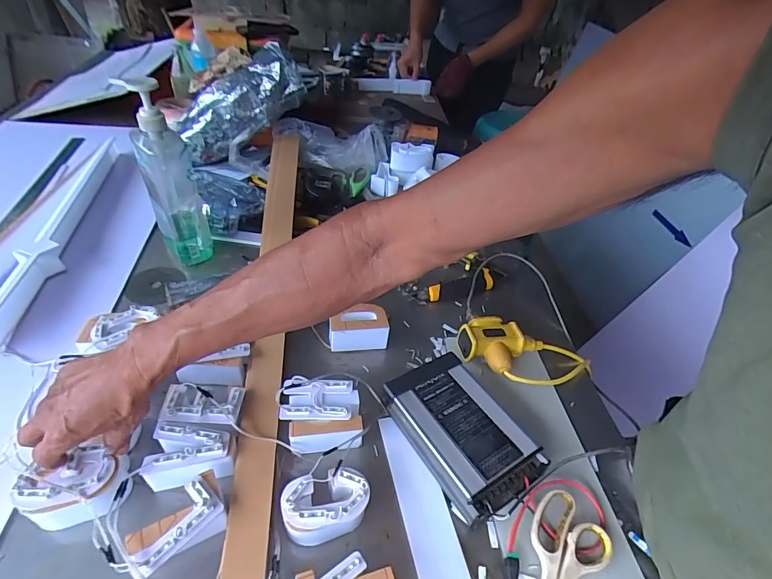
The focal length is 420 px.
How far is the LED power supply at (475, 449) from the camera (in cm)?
50.4
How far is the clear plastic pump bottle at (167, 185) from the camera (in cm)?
63.3
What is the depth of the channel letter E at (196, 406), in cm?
47.9
